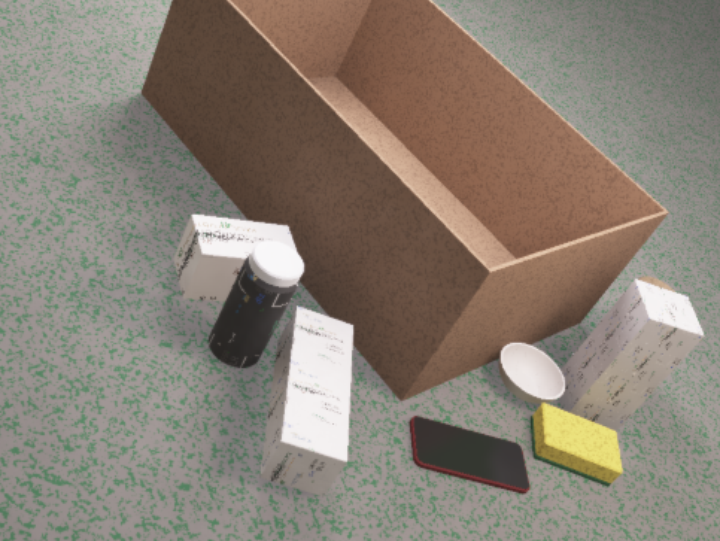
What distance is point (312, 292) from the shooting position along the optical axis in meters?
1.25

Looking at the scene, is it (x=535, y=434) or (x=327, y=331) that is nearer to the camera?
(x=327, y=331)

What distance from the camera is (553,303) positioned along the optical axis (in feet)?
4.24

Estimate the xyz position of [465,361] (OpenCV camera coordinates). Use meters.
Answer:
(0.130, 0.112, 1.228)

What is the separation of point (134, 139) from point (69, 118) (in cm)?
9.0

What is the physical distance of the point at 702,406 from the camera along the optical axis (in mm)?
1435

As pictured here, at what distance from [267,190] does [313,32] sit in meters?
0.41

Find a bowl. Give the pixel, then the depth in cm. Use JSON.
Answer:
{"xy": [529, 373], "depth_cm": 131.1}

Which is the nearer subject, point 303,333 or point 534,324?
point 303,333

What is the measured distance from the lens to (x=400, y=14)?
156.7cm

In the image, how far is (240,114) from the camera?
1274 millimetres

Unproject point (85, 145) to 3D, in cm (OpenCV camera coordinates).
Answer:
(-35.8, -16.3, 127.7)

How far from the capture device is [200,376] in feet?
3.52

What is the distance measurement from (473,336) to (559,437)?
16.6cm

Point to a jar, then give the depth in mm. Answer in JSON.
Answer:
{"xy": [255, 304], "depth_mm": 1036}

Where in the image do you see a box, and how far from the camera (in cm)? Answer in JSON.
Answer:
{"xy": [629, 355], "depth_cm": 120.9}

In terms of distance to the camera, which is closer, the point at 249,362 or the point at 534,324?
the point at 249,362

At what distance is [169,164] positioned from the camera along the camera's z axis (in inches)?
52.04

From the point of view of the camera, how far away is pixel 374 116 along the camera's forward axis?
1.64 meters

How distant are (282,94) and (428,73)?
1.332 feet
